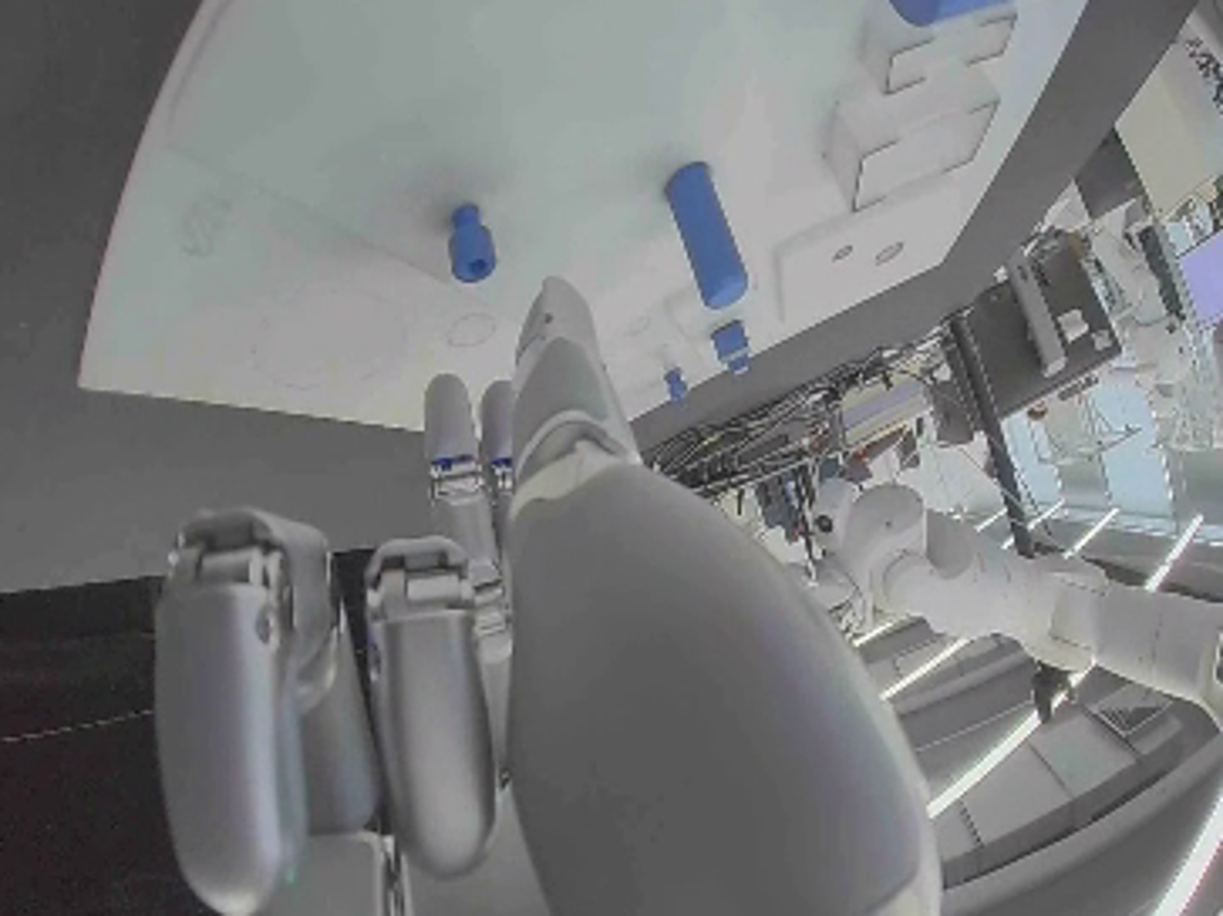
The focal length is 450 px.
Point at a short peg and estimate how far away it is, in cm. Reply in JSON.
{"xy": [709, 227], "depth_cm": 13.7}
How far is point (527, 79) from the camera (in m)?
0.093
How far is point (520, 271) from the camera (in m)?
0.164
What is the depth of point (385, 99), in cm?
8.0
